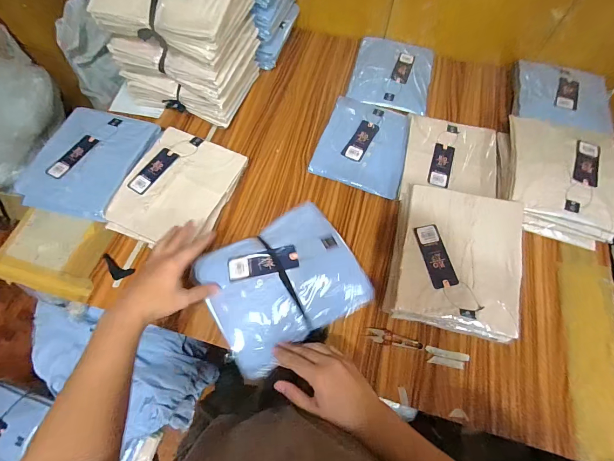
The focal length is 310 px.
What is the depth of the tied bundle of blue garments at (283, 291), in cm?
54.5
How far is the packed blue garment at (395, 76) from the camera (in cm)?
84.0
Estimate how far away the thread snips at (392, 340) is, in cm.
57.7
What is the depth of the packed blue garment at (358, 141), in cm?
74.5
